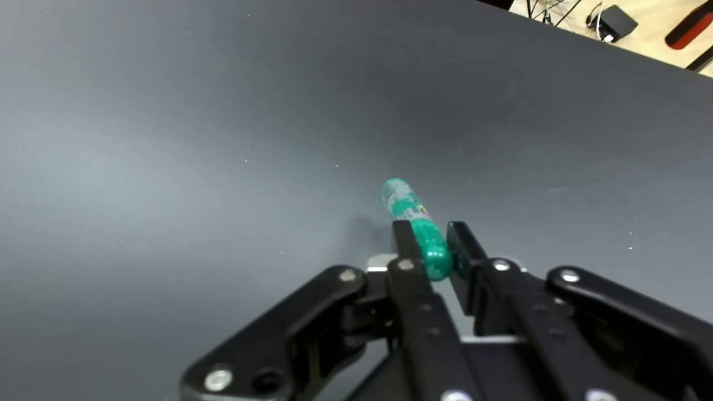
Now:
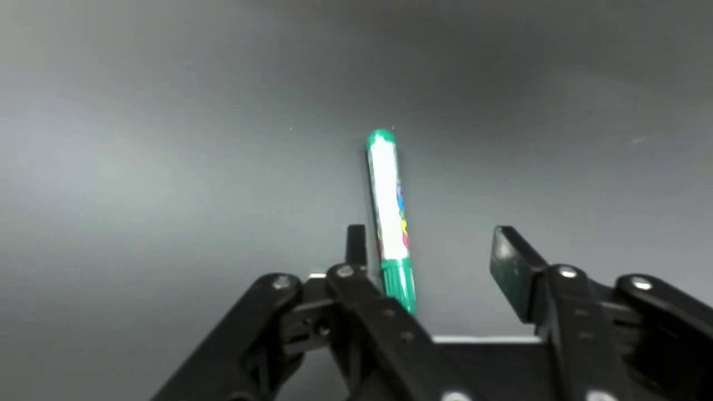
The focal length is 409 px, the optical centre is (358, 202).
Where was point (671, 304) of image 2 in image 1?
on the gripper
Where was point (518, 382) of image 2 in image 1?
on the gripper
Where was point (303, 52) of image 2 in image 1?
[266, 93]
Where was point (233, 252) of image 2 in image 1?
[181, 265]
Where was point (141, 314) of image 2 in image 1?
[94, 314]
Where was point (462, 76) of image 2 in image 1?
[404, 122]
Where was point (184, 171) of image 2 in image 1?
[147, 192]
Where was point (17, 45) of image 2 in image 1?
[16, 73]
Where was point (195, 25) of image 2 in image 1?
[174, 64]
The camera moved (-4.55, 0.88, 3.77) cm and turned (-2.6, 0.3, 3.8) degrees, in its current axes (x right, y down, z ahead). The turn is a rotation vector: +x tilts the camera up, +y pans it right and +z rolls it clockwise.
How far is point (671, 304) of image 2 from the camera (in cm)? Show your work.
Match in image 1: it moves with the camera, so can't triangulate
Estimated depth ~ 10.7 cm
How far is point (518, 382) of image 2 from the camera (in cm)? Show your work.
Match in image 1: it moves with the camera, so can't triangulate
Estimated depth ~ 8.4 cm
